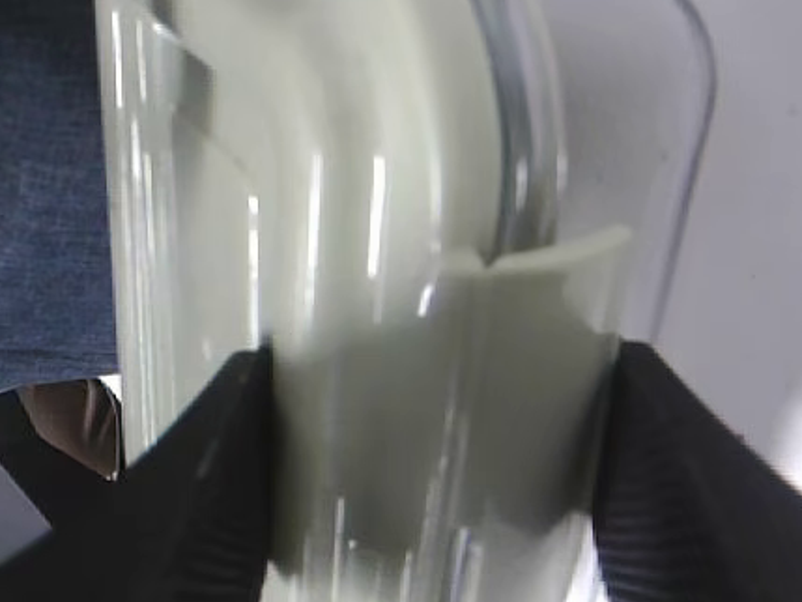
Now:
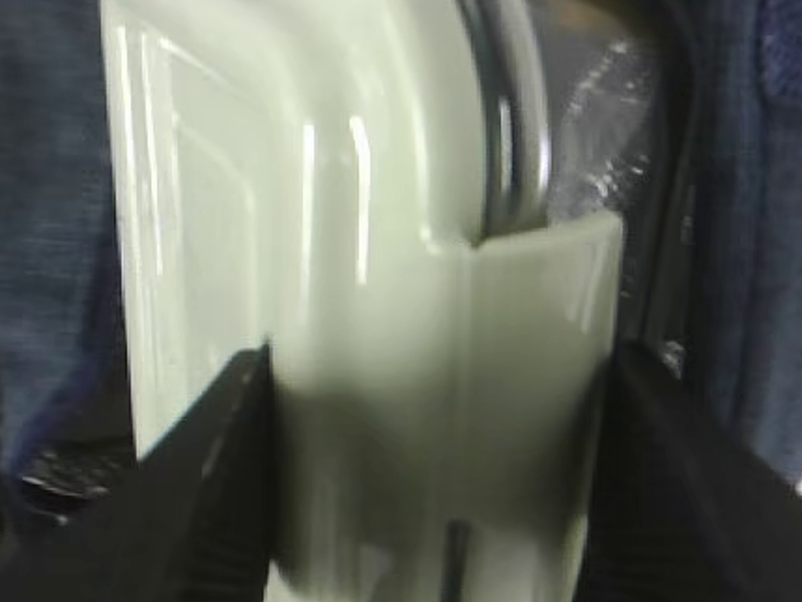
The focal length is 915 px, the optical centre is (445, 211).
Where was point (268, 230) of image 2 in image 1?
moved
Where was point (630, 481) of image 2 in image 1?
on the gripper
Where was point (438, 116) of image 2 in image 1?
moved
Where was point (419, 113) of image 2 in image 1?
moved
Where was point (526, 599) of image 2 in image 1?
moved
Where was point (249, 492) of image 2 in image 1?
on the gripper
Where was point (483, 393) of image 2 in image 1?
moved
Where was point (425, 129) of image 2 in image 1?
moved
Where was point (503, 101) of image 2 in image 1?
moved
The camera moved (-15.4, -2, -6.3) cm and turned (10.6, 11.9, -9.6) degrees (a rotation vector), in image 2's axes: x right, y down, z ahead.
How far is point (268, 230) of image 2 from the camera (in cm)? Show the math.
In image 1: it moved, so can't triangulate
Depth by eye ≈ 10.0 cm
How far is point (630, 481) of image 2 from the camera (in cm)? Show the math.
In image 1: it moves with the camera, so can't triangulate
Depth by eye ≈ 9.5 cm
